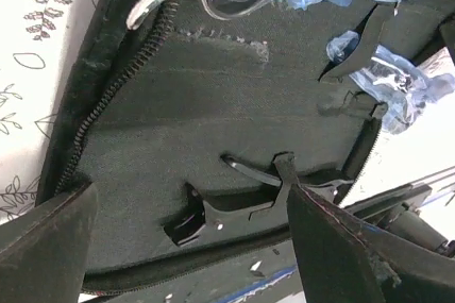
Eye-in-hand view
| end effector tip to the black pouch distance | 3.6 cm |
